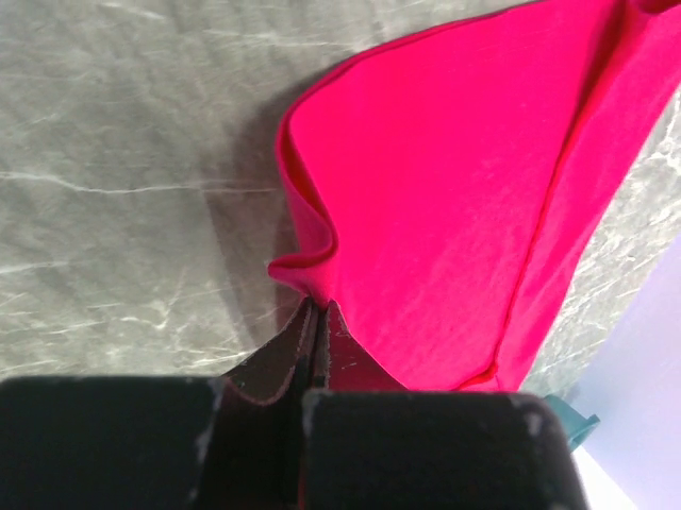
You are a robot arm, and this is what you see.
Of the spot at pixel <454, 68> and the spot at pixel <169, 143>, the one in front from the camera's view is the spot at pixel <169, 143>.
Seen from the camera, the spot at pixel <477, 193> lies at a depth of two hundred eighty-four millimetres.
Checking the spot at pixel <401, 376> against the spot at pixel <667, 309>, the farther from the camera turns out to be the spot at pixel <667, 309>.
Measured from the camera, the spot at pixel <631, 319> is six hundred seventy-six millimetres away.
The distance from the camera to the spot at pixel <297, 378> comes out to seventy-nine millimetres.
